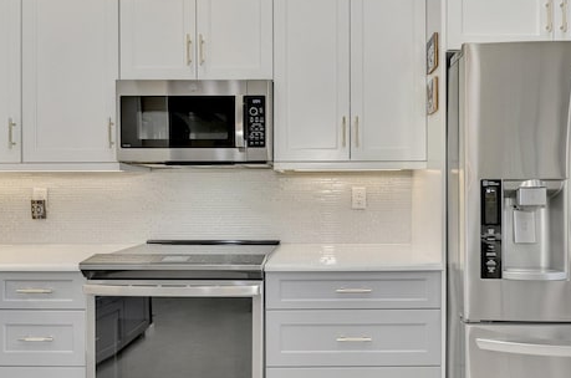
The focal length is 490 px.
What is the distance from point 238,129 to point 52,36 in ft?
3.34

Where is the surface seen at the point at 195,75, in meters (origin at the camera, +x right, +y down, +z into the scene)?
(-0.43, -0.55, 2.37)

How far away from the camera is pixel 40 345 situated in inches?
83.5

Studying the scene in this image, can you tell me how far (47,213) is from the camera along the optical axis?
276 cm

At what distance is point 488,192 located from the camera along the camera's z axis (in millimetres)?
1757

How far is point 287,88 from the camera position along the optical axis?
7.67 ft

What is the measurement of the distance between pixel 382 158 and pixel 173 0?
49.7 inches

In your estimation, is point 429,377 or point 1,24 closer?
point 429,377

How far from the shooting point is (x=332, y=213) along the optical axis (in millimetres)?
2657

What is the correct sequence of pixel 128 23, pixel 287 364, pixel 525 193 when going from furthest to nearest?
pixel 128 23 > pixel 287 364 > pixel 525 193

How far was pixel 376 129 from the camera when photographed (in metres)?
2.31

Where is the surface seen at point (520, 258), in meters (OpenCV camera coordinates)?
(0.89, 0.26, 1.78)

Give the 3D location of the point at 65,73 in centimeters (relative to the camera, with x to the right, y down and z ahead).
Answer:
(-106, -56, 243)

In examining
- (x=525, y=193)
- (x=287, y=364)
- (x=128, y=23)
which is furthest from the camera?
(x=128, y=23)

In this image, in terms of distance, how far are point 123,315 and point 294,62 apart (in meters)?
1.36

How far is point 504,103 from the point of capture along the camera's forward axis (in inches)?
69.0

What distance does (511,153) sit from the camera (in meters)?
1.74

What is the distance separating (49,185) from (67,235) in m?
0.29

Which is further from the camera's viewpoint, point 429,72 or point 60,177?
point 60,177

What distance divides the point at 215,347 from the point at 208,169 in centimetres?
100

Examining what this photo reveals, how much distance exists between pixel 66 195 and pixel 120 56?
862 millimetres

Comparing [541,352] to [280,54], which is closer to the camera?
[541,352]

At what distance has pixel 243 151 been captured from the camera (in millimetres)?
2293
